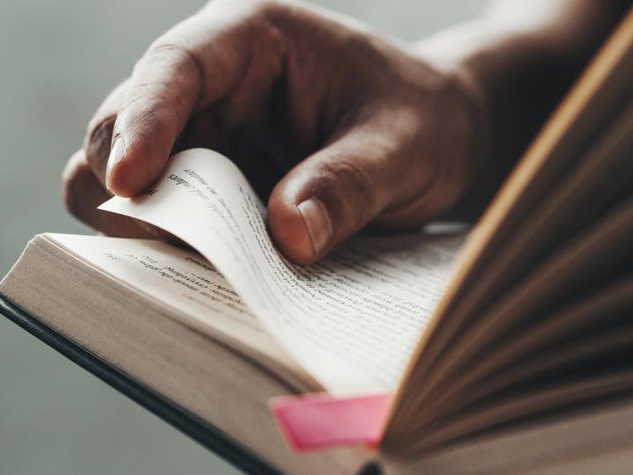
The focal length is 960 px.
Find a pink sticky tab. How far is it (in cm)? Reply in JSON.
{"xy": [331, 420], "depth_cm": 26.9}
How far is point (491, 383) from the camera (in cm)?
28.7
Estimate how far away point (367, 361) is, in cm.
29.3
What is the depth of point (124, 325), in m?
0.308
